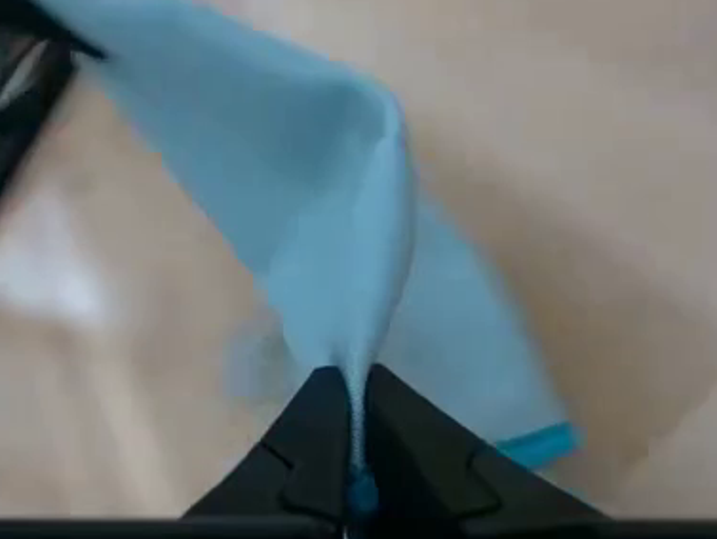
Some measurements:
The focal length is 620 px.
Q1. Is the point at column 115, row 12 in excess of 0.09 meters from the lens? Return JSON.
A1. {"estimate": true}

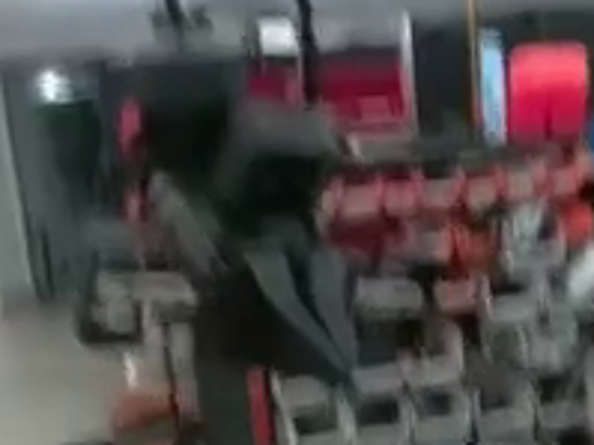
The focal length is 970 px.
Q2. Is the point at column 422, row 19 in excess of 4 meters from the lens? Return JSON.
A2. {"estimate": true}

